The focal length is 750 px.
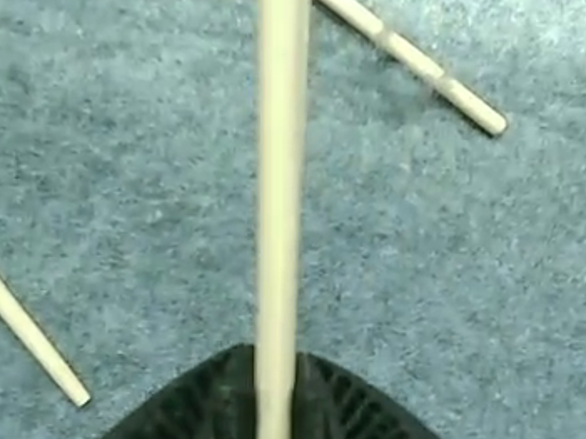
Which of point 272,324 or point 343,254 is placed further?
point 343,254

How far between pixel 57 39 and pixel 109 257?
60 millimetres

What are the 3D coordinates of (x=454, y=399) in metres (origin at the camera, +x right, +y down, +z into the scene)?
(0.048, 0.054, 0.221)

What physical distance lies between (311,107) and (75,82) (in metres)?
0.064

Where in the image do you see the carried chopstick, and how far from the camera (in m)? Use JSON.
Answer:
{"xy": [281, 85], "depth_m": 0.110}

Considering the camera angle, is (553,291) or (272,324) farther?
(553,291)

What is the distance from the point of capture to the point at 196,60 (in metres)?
0.210

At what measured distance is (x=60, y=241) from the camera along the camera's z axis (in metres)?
0.210

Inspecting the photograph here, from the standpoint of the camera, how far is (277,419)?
12.1 cm

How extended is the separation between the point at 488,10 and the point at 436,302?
8.6 centimetres

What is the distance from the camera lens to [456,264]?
0.219 meters

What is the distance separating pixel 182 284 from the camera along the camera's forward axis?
0.213m

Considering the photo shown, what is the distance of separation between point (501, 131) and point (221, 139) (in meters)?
0.081

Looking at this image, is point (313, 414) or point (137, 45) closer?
point (313, 414)

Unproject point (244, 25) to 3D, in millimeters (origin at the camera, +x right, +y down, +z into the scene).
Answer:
(-13, -54, 211)

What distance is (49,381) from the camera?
212mm

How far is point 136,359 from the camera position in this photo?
8.41 inches

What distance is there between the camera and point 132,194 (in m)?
0.211
